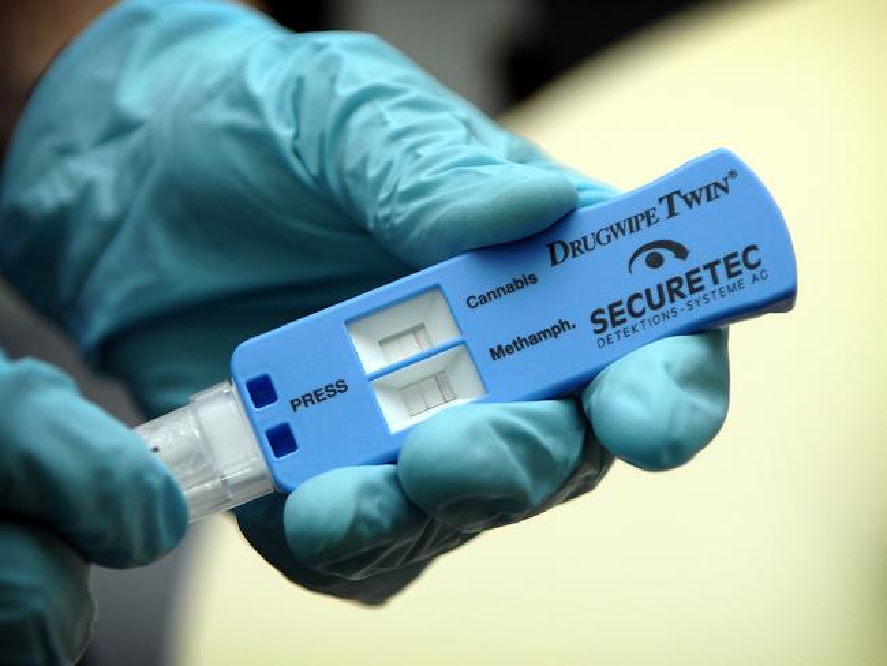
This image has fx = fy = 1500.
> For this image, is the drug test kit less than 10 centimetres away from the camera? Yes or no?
No.
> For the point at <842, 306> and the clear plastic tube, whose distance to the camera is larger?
point at <842, 306>
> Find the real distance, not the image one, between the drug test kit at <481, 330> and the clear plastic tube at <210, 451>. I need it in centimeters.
5.1
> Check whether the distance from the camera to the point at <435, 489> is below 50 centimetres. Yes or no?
Yes.
